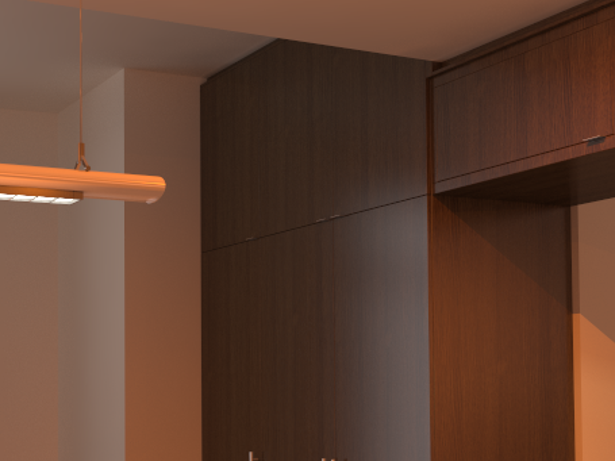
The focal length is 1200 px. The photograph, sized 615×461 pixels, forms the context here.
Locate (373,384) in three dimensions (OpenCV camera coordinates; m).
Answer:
(0.24, 0.57, 4.40)

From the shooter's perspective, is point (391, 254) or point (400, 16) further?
point (391, 254)

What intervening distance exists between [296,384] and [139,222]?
1289 mm

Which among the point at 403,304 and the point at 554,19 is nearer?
the point at 554,19

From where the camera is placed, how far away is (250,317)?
5.33m

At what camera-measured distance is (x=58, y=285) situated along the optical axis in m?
6.54

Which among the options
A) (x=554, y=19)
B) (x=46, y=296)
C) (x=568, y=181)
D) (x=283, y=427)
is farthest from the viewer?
(x=46, y=296)

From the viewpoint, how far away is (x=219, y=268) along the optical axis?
5.65m

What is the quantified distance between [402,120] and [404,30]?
21.6 inches

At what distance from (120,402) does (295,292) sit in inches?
46.7

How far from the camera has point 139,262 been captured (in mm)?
5697

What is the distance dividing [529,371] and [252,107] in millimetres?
1866

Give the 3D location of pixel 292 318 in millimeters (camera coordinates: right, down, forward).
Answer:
(-62, 367, 4986)

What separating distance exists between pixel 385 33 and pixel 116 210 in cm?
229

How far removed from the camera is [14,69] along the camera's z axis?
5.79 meters

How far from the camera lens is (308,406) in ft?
15.8

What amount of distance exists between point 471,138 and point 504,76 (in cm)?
24

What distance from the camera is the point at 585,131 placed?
11.5 ft

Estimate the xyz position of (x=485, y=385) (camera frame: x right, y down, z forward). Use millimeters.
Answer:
(630, 548, 4203)

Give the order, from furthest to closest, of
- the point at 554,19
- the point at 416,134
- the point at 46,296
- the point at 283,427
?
the point at 46,296
the point at 283,427
the point at 416,134
the point at 554,19

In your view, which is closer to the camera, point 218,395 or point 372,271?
point 372,271

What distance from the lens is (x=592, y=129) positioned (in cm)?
349

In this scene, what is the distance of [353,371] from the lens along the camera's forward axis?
4535 millimetres
